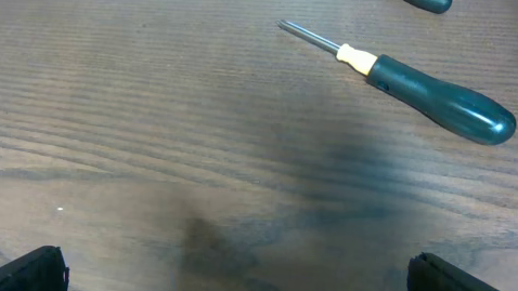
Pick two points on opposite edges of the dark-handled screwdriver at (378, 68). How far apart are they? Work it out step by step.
Actual span ≈ 15.0 cm
Edge pixels: (282, 20), (511, 134)
Span in pixels = √((511 - 282)² + (134 - 20)²) = 256 px
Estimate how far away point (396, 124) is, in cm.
19.7
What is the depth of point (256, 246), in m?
0.18
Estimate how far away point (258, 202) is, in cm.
18.7
